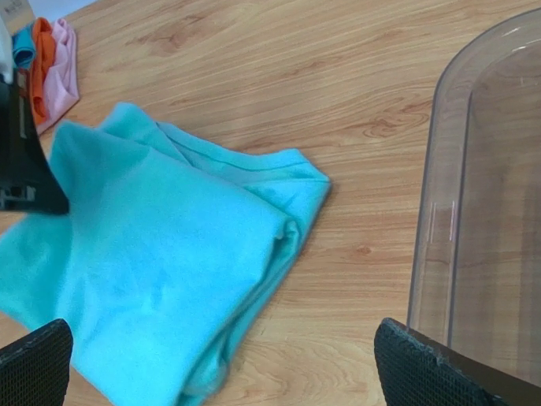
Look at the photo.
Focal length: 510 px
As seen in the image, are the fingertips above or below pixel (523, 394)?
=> Above.
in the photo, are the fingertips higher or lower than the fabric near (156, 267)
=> Lower.
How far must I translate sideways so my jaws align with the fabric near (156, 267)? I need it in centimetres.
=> Left by 5.5 cm.
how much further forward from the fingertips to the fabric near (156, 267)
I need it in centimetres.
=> Approx. 16.6 cm.
